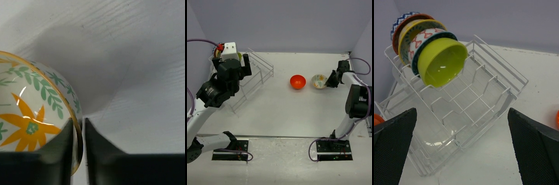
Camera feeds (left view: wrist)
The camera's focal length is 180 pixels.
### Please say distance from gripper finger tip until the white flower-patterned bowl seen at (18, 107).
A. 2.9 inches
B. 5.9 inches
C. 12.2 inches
A

